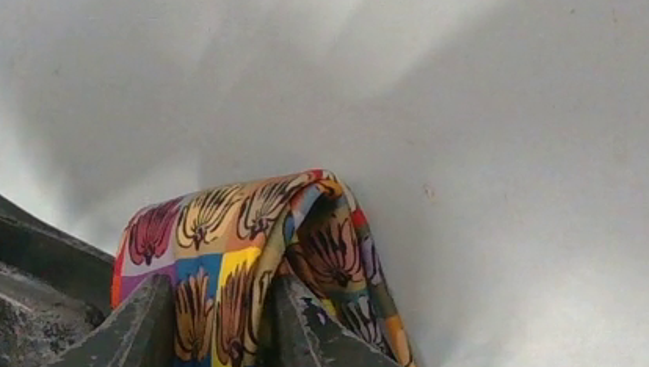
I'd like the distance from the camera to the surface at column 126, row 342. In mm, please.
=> 97 mm
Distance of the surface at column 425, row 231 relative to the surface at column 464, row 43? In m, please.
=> 0.041 m
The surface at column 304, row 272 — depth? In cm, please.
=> 15.3 cm
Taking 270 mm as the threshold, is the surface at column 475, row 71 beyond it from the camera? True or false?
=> false
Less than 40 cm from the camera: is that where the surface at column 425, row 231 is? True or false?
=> true
